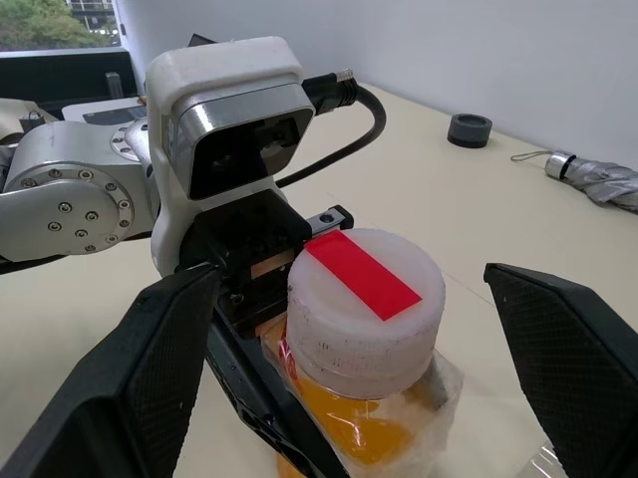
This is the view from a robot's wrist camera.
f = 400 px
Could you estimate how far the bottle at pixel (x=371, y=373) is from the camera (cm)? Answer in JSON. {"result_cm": 9.8}
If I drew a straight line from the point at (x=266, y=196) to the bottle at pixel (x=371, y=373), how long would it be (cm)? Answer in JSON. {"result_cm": 8.4}
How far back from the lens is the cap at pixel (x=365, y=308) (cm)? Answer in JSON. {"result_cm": 9.7}
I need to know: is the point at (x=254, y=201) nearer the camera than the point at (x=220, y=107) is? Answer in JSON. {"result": false}
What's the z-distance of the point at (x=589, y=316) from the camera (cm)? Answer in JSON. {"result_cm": 6.9}
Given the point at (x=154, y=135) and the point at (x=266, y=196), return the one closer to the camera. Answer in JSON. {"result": "point at (x=154, y=135)"}
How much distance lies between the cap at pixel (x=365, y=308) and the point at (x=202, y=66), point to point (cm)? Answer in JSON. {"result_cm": 7.9}
